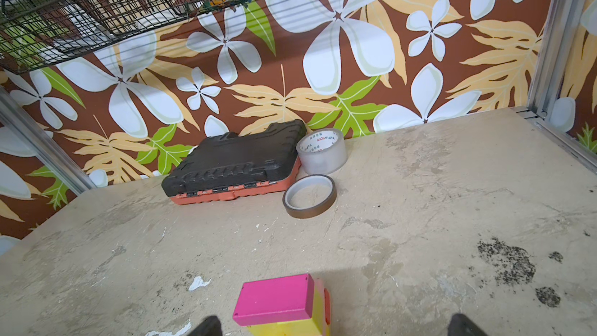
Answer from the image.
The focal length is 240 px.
**Question:** If a depth cutoff kept only the closer of the magenta block seen at (x=273, y=300) and the amber tape roll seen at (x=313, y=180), would the magenta block seen at (x=273, y=300) be kept?
**Answer:** yes

**Question:** Which of the magenta block seen at (x=273, y=300) or the amber tape roll could the wrist camera touch with a longer straight move?
**Answer:** the amber tape roll

**Question:** Taking the top-left corner as the origin, which would have the minimum y pixel coordinate, the amber tape roll or the magenta block seen at (x=273, y=300)?
**Answer:** the amber tape roll

